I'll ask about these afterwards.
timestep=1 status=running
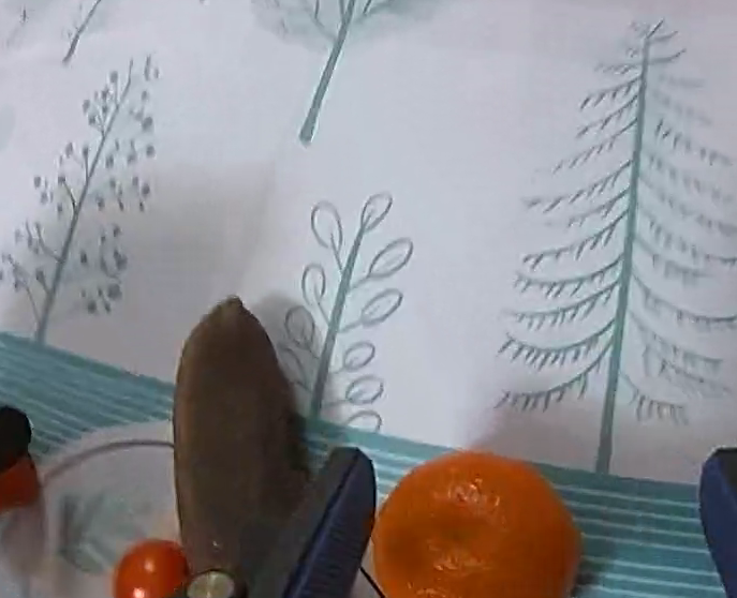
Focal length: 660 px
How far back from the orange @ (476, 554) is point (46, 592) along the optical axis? Looks like 7.6 cm.
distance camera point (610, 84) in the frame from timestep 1 Roughly 18.8 cm from the viewpoint.
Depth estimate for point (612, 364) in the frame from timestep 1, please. Roughly 16.1 cm.
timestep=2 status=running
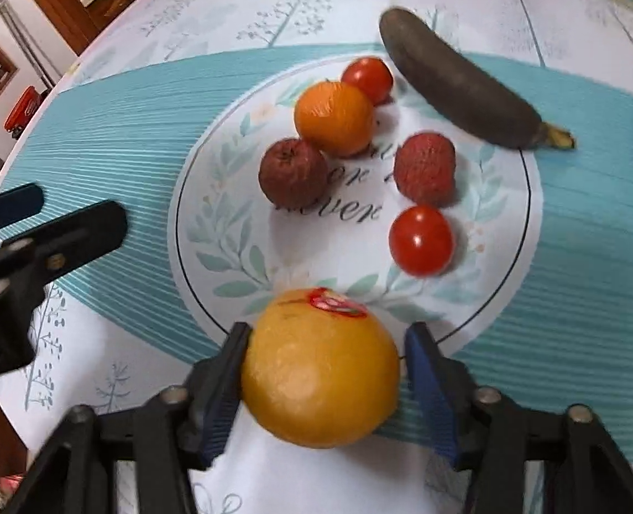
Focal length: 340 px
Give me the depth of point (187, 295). That's 16.4 cm.
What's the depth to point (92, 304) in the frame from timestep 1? The depth is 23.1 cm.
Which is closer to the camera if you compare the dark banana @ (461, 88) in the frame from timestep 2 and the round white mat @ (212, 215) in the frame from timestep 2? The dark banana is nearer.
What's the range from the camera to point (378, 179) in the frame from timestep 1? It's about 20.5 cm away.
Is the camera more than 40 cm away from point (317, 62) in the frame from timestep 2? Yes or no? no
